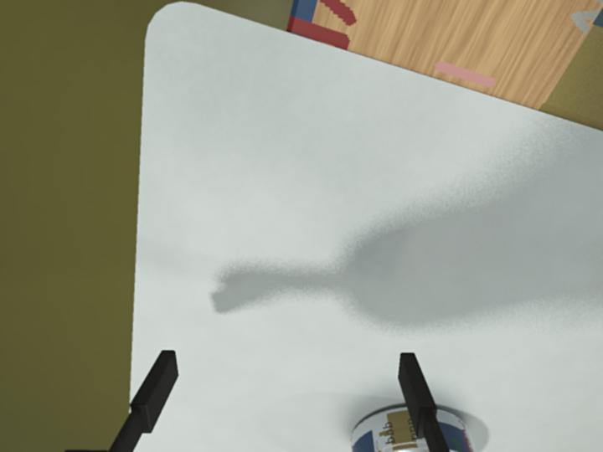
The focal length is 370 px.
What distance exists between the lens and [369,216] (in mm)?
173

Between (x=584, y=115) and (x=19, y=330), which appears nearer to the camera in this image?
(x=584, y=115)

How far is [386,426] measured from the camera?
0.24 metres

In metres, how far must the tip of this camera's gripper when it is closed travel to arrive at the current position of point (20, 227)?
1.37

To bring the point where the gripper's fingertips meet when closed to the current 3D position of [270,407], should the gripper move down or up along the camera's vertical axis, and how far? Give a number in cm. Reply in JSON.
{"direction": "down", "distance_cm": 6.4}

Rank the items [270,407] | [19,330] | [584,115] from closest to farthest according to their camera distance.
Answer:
[584,115] → [270,407] → [19,330]

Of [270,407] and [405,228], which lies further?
[270,407]

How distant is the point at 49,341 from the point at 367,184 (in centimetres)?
176.9

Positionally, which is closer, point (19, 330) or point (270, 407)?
point (270, 407)

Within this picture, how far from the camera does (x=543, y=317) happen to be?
205mm

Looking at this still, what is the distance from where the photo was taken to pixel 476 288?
19.5 cm

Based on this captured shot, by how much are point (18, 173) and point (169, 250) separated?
1203 mm

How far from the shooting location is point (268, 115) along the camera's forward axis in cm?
14.9

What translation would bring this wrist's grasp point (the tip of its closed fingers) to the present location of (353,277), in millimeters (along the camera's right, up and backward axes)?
(34, 36, -25)

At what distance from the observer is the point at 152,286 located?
200 mm

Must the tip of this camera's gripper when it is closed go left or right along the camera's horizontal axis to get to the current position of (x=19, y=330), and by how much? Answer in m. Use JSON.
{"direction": "left", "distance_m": 1.114}

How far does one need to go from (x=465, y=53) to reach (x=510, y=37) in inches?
0.62

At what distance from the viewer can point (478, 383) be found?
238 mm

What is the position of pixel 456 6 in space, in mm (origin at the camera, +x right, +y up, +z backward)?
(53, 76, -128)

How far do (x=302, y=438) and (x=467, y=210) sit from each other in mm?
214

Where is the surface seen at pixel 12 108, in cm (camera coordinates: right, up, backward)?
(-77.6, 31.6, -98.8)

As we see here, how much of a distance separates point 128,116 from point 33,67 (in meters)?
0.24

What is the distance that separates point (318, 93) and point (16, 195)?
1.33m

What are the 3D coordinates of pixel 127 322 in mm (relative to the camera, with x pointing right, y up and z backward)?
(-672, -374, -1425)

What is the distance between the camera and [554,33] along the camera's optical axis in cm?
13.1

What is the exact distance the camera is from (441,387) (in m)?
0.24

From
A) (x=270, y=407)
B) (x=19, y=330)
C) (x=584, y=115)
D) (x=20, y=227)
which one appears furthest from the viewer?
(x=19, y=330)
